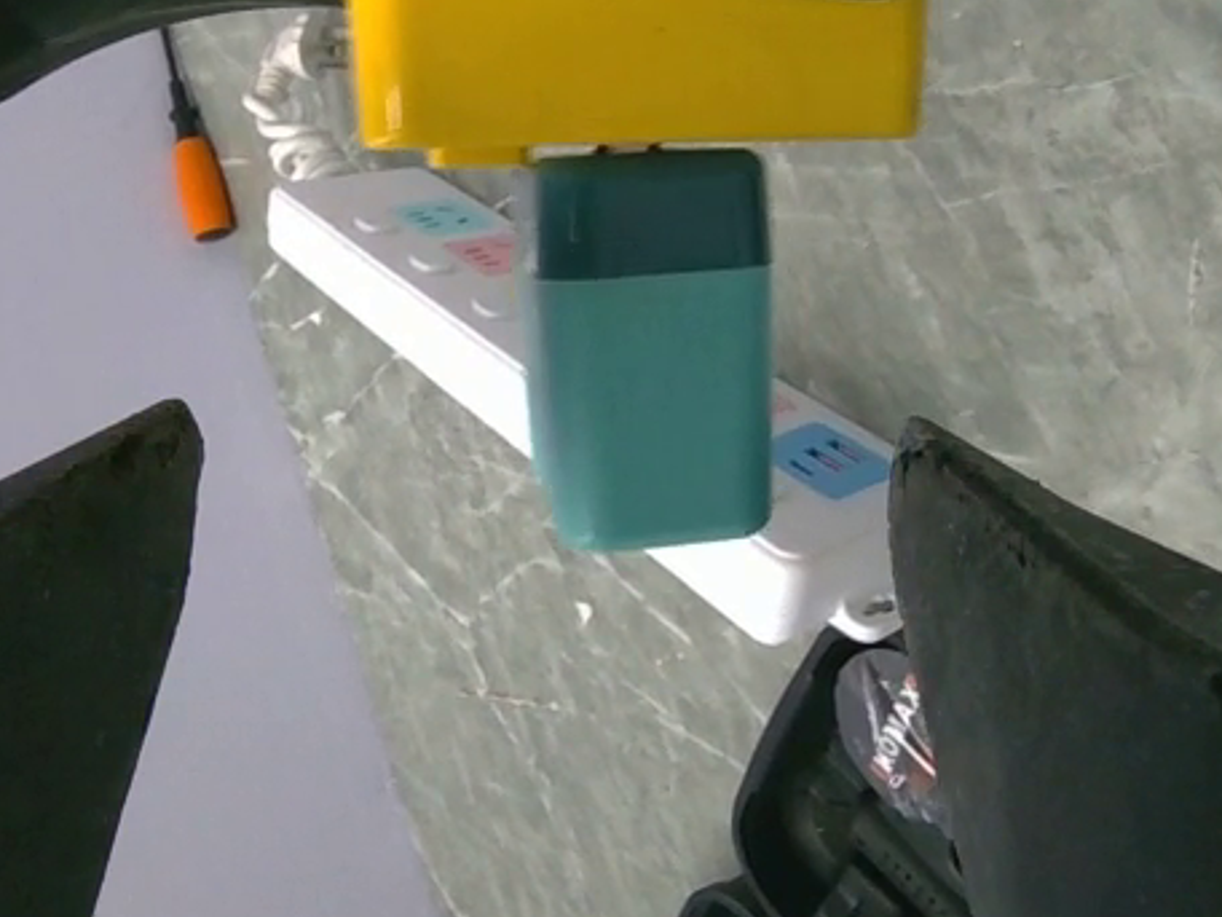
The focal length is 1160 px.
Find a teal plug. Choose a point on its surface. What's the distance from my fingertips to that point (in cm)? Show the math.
Where the fingertips would meet: pixel (544, 436), depth ≈ 14.9 cm
Teal plug: pixel (647, 352), depth ≈ 12.6 cm
Ahead = object depth - fingertip depth = 12.6 - 14.9 = -2.3 cm
Right of the fingertips ≈ 1.2 cm
Down from the fingertips ≈ -1.2 cm
Total distance = √(ahead² + right² + down²) = √((-2.3)² + 1.2² + (-1.2)²) = 2.9 cm
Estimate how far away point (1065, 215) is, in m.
0.299
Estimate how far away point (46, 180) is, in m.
0.690
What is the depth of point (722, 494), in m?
0.129
